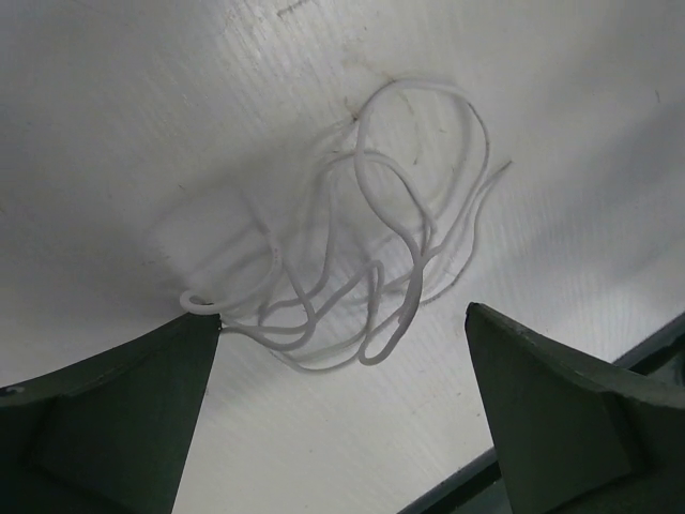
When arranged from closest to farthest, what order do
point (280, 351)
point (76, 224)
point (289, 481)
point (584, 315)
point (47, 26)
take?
point (47, 26) < point (76, 224) < point (280, 351) < point (289, 481) < point (584, 315)

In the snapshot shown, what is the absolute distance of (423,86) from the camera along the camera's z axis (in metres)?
0.139

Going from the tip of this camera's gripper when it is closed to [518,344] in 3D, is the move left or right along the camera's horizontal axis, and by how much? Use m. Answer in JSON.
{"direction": "right", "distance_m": 0.045}

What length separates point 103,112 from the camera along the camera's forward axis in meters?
0.111

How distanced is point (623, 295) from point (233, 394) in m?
0.223

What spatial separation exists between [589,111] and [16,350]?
226 millimetres

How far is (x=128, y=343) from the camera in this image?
0.103m

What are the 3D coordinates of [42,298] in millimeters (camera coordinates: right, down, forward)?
(-93, 11, 127)

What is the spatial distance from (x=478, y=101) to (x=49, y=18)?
129 millimetres

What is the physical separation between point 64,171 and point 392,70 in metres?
0.101

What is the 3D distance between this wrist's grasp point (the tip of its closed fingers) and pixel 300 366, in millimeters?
42

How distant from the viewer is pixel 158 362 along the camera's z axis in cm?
10.1

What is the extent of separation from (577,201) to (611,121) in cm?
3.6

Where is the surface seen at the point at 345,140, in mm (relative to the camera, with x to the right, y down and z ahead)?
(0, -41, 139)

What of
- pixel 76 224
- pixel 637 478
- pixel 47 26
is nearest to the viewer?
pixel 637 478

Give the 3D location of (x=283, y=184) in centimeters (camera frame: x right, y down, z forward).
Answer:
(-2.0, -2.6, 13.9)

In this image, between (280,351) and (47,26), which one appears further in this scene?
(280,351)

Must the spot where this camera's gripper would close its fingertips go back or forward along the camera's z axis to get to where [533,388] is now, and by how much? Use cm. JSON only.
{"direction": "back", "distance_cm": 5.4}

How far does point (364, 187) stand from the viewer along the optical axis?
0.150 m

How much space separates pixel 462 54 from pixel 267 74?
0.067 metres

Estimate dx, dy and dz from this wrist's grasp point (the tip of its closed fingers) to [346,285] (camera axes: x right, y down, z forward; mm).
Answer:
(2, -9, 17)

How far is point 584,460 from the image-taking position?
0.247 feet

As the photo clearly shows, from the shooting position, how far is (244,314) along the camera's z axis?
0.512ft

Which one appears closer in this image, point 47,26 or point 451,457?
point 47,26

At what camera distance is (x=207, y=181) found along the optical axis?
12.9 centimetres

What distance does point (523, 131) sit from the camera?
16.4 centimetres

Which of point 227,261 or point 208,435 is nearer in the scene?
point 227,261
